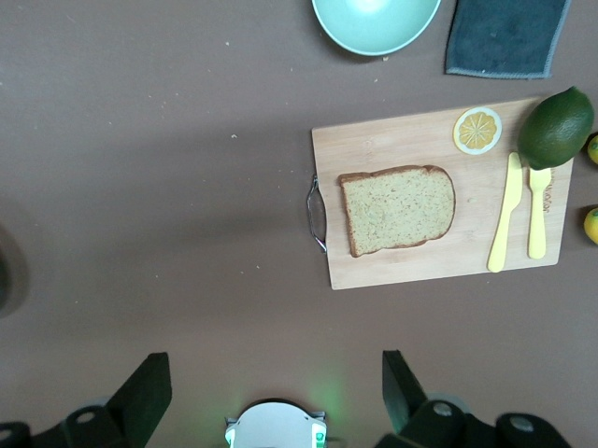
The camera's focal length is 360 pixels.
TCP vertical move in camera frame for the cutting board at x=475, y=205: up
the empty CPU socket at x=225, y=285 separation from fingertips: not visible
